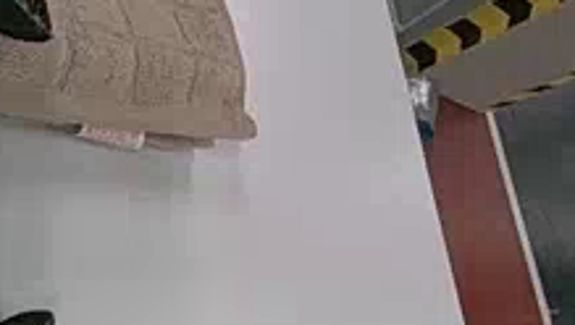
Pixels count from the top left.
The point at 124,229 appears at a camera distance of 231 mm.
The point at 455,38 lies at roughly 2200 mm from the camera.
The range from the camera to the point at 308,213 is 313 mm.
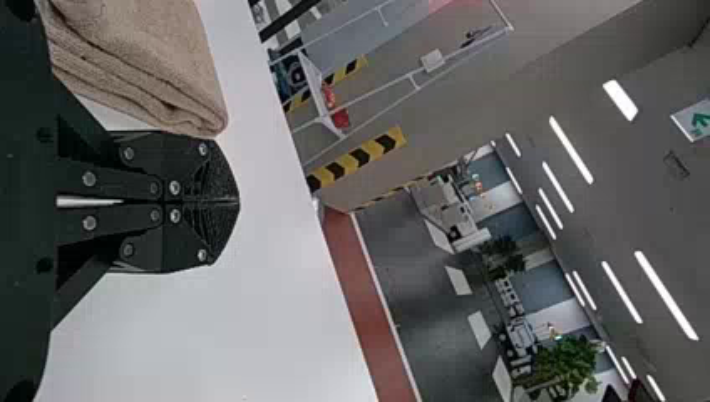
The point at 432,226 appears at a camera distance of 7334 mm.
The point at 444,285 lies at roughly 5792 mm from the camera.
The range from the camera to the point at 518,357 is 8141 mm.
